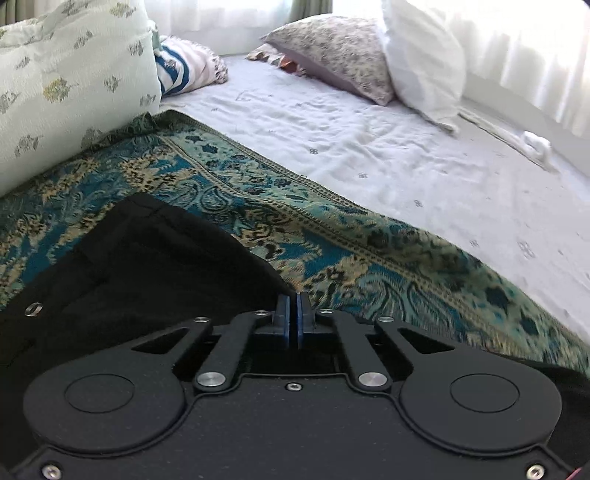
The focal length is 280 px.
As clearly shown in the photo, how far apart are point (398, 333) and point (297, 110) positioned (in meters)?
0.486

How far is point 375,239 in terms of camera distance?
23.1 cm

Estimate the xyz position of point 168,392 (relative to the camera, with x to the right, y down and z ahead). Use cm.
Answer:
(-2.9, 3.7, 5.1)

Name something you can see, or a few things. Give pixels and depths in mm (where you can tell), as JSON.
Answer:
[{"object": "metal button", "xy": [34, 309]}, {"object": "black pants", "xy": [148, 266]}, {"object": "patterned teal-and-gold throw", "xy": [369, 251], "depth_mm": 235}]

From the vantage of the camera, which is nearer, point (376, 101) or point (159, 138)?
point (159, 138)

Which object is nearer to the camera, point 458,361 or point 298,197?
point 458,361

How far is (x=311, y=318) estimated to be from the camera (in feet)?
0.356

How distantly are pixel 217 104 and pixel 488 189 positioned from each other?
0.521m

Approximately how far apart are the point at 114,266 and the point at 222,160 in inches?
7.85

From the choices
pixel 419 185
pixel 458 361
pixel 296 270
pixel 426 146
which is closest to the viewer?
pixel 458 361

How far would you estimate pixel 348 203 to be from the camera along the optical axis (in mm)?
282

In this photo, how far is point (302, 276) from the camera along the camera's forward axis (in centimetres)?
21.0

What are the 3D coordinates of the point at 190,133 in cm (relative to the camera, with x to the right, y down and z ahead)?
(-15.7, -15.3, 38.3)

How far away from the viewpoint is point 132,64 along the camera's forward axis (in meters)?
0.331

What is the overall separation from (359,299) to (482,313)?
0.117 m

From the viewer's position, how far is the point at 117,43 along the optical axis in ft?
0.960

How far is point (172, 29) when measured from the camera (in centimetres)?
74.3

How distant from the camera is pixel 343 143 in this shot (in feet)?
1.283
